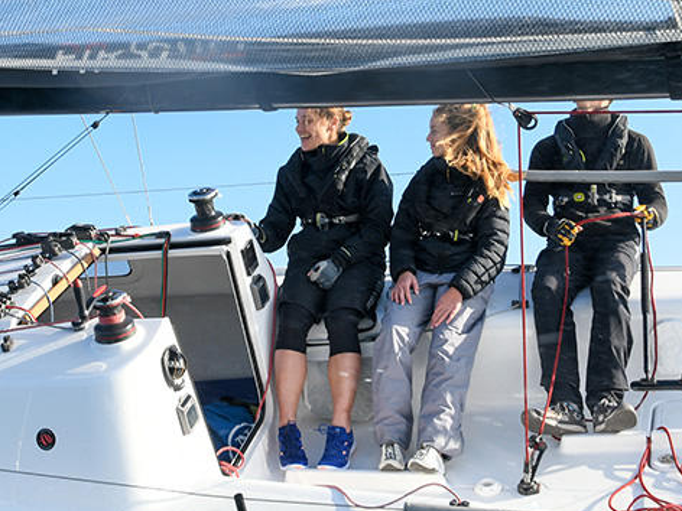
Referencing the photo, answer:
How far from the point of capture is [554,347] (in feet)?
16.3

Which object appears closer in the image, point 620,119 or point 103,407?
point 103,407

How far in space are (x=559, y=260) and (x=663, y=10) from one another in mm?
1494

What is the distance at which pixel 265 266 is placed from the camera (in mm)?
5583

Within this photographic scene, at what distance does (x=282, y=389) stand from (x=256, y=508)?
3.66ft

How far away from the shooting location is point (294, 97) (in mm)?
4298

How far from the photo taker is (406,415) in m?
4.77

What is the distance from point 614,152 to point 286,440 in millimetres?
1786

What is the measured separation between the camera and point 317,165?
5.28 m

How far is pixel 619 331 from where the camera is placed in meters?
4.82

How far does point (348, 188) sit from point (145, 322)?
1307 millimetres

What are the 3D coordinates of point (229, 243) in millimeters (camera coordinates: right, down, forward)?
(-478, -51, 5126)

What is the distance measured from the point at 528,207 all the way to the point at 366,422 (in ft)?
3.79

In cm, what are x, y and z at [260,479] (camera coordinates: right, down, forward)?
(-30, 82, 443)

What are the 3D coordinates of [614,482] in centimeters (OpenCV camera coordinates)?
(100, 84, 453)

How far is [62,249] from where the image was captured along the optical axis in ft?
16.9

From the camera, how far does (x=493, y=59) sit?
155 inches

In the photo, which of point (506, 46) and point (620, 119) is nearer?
point (506, 46)

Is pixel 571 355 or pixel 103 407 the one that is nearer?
pixel 103 407

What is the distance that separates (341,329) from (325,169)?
2.39ft

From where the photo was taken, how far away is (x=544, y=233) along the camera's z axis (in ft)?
16.8
